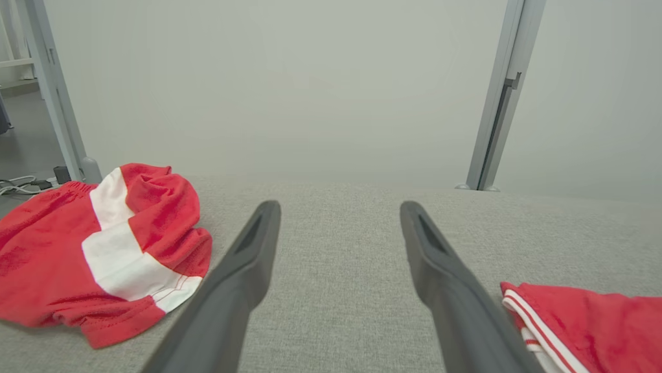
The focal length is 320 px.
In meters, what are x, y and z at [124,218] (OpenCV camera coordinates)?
(-0.204, 0.032, 0.322)

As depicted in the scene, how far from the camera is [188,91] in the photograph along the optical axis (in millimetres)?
736

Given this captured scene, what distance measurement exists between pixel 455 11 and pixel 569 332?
0.597 metres

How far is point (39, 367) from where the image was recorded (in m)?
0.206

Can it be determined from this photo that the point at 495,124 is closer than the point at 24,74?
Yes

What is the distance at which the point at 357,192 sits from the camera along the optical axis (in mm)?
436

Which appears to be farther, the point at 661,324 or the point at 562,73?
the point at 562,73

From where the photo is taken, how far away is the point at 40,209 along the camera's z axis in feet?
1.051

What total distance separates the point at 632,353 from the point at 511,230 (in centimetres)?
17.8

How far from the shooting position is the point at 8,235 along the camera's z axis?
11.54 inches

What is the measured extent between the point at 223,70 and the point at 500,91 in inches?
23.58

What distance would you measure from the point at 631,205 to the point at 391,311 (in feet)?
1.443

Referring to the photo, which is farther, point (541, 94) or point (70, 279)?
point (541, 94)

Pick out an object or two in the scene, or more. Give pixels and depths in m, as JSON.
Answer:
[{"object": "red garment", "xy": [649, 347], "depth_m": 0.173}, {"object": "floor", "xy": [22, 144], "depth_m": 1.549}]

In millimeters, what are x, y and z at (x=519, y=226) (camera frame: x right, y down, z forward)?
(218, 47, 350)

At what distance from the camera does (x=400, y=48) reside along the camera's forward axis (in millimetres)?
637

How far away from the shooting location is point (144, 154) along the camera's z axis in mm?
824

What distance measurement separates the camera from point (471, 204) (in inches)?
16.02
